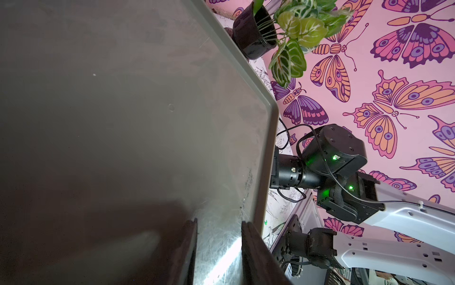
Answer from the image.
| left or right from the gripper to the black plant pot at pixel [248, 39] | right |
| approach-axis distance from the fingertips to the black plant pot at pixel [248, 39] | 31.0 centimetres |
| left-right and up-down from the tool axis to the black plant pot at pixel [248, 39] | 5.7 centimetres to the right, 11.3 centimetres up |
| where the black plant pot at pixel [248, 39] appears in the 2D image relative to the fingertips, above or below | above |
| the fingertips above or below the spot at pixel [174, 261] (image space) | above |
